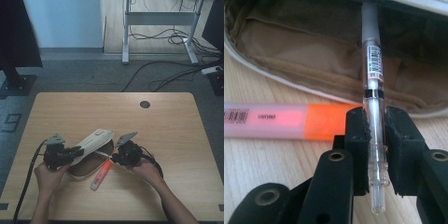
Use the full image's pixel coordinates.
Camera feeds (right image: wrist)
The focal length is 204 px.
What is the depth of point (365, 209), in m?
0.117
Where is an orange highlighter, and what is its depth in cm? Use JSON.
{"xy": [275, 121], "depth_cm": 13.3}
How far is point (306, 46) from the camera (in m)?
0.164
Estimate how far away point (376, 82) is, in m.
0.095
